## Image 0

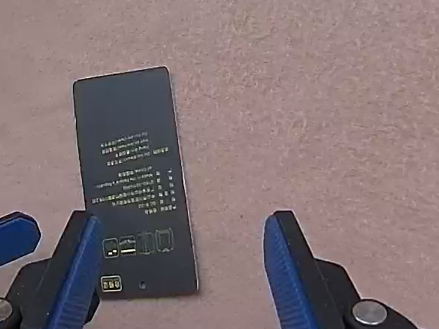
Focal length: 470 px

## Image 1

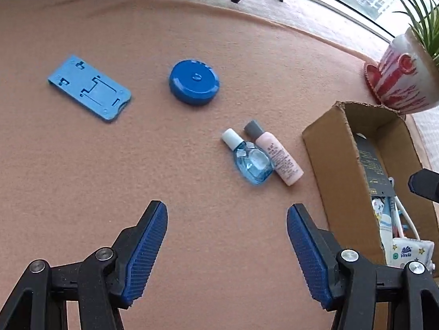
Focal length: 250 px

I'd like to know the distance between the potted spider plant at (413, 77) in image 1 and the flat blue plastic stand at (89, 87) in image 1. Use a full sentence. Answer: Between the potted spider plant at (413, 77) in image 1 and the flat blue plastic stand at (89, 87) in image 1, the distance is 469 mm.
